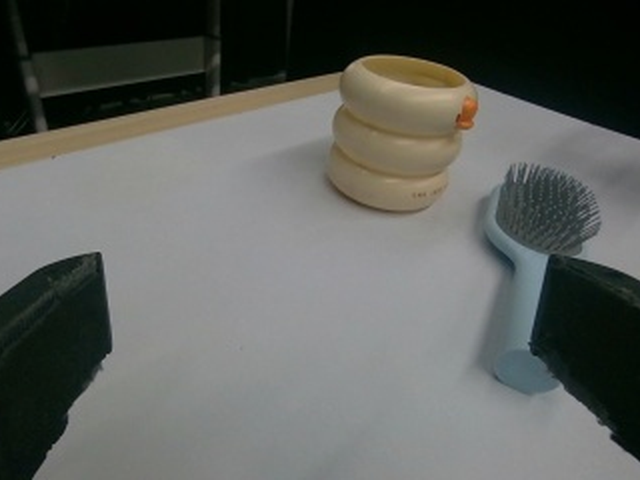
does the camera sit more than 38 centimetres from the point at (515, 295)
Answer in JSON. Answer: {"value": false}
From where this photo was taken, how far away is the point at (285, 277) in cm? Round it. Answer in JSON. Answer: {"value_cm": 28}
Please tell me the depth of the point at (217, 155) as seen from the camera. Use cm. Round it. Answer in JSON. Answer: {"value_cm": 39}
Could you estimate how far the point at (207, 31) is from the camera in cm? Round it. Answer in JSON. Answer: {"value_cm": 177}
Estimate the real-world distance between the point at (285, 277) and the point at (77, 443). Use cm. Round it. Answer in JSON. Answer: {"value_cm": 14}
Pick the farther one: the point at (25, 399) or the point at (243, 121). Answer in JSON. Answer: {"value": "point at (243, 121)"}
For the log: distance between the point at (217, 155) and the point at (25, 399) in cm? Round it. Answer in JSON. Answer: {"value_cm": 35}
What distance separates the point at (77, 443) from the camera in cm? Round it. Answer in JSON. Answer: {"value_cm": 17}
